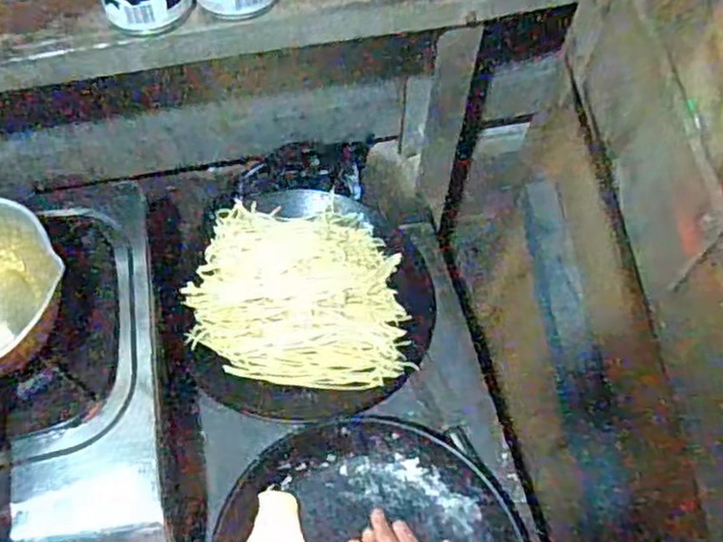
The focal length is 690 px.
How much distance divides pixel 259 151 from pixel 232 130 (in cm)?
4.1

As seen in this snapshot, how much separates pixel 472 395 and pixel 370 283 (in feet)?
0.477

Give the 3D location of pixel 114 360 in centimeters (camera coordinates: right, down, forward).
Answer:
(-21.0, 7.6, 56.2)

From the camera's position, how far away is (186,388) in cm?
66.0

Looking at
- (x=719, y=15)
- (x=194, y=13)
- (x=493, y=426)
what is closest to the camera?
(x=719, y=15)

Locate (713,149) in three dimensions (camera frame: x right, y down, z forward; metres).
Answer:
(0.219, -0.078, 0.477)

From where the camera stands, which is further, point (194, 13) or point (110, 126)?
point (110, 126)

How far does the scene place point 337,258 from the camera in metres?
0.719

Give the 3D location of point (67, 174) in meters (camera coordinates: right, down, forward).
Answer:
(-0.328, -0.108, 0.722)

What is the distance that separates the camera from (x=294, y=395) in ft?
2.167

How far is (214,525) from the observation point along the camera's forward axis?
0.593m

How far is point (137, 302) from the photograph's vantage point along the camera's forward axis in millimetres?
588

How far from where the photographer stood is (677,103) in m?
0.506

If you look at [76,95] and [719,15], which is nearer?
[719,15]

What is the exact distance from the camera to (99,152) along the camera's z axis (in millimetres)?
725

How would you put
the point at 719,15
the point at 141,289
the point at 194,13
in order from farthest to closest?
the point at 141,289 → the point at 194,13 → the point at 719,15

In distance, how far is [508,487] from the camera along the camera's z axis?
647 mm

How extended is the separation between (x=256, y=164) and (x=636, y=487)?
48.0 centimetres

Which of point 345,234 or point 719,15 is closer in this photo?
point 719,15

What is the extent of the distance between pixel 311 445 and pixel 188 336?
0.164 m

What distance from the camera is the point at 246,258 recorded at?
716mm

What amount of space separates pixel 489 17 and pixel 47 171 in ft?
1.566

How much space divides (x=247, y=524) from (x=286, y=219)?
0.309m
